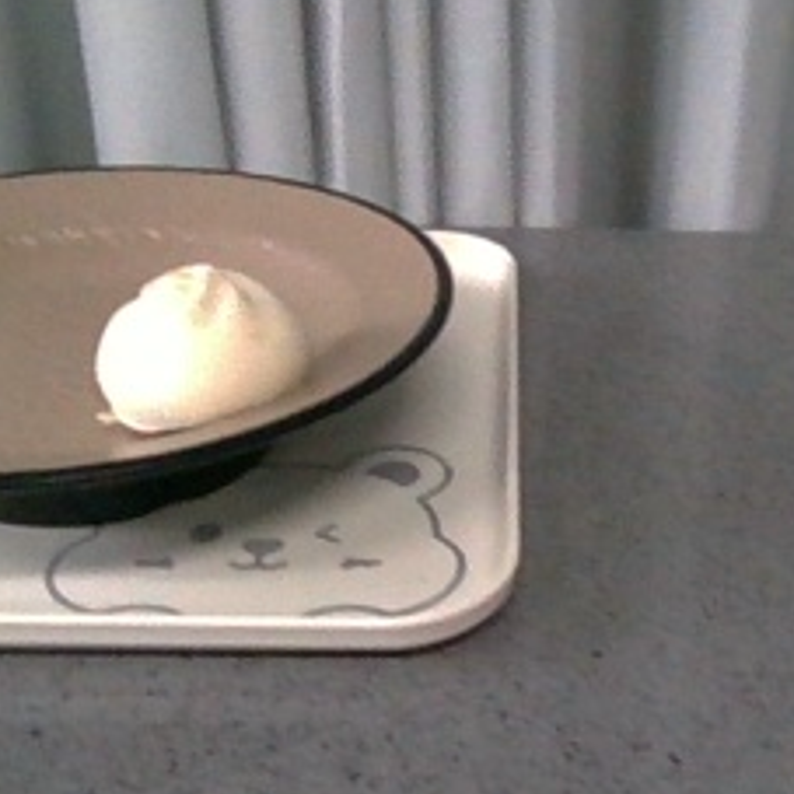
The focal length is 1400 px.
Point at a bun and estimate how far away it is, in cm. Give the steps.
Position in the image: (204, 344)
Edges: (94, 374), (296, 316)
Apparent span = sqrt((296 - 94)^2 + (374 - 316)^2) = 210 px
Real span ≈ 5.8 cm
Distance from the camera = focal length * real span / apparent span = 1400 * 5.8 / 210 = 38.7 cm
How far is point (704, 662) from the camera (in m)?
0.364
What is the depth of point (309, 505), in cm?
42.0
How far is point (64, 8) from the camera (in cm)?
59.7
